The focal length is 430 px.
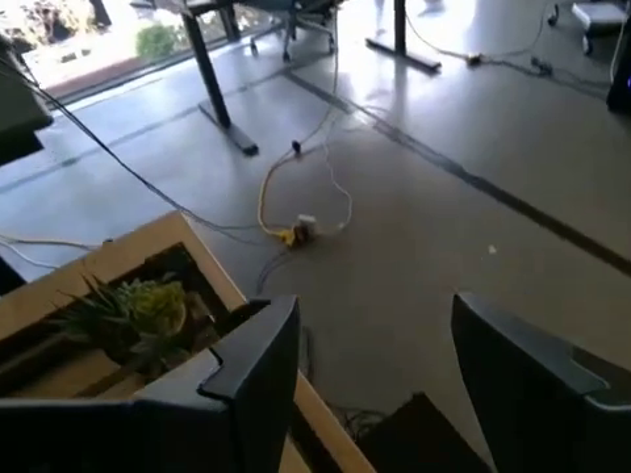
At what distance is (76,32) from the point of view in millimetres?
3028

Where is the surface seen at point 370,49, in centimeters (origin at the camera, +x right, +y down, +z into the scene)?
(41.0, -139.3, 313.0)

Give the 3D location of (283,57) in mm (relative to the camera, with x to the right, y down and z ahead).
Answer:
(-239, -1368, 3252)

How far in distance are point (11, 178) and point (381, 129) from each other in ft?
7.046

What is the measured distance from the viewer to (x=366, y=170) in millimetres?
2137

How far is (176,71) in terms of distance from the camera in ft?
10.861

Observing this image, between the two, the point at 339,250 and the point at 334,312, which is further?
the point at 339,250

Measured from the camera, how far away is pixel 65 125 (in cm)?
291.8

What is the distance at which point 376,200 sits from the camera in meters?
1.964

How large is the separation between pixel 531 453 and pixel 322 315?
1506 mm

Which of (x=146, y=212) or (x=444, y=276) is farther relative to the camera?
(x=146, y=212)

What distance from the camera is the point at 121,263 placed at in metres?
0.659

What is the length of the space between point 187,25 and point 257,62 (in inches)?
46.08

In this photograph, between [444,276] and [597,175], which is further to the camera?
[597,175]

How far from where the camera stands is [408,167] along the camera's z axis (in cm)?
209.5

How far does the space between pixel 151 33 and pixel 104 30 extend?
0.321 m

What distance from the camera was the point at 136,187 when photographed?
231.5cm

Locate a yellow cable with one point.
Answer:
(287,238)
